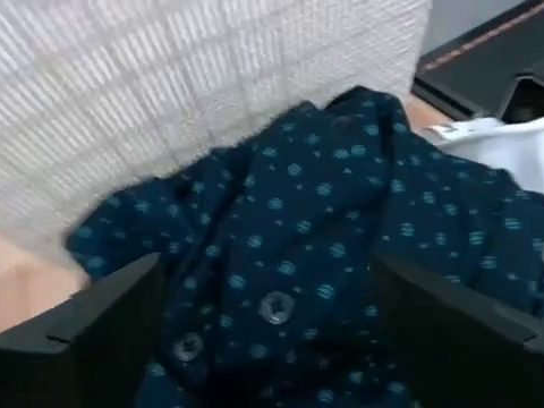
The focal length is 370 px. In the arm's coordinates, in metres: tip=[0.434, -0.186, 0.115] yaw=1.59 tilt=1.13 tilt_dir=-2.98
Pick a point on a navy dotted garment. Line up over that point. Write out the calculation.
Navy dotted garment: pixel (264, 222)
Spot straight below the gripper: (281, 297)
Error right in the image ~ -0.002 m
Error up in the image ~ 0.022 m
Image right, in the arm's axes = (cos(yaw), sin(yaw)) = (cos(1.59), sin(1.59)) = (-0.019, 1.000)
Image up, in the arm's axes = (-sin(yaw), cos(yaw)) = (-1.000, -0.019)
Move = error right * image right + error up * image up = -0.002 * (-0.019, 1.000) + 0.022 * (-1.000, -0.019) = (-0.022, -0.002) m
Goal = tip + move = (0.434, -0.186) + (-0.022, -0.002) = (0.412, -0.188) m
Length of the move = sqrt((-0.022)**2 + (-0.002)**2) = 0.022 m
Lined up before moving (within 0.02 m)? 0.022 >= 0.02, so no
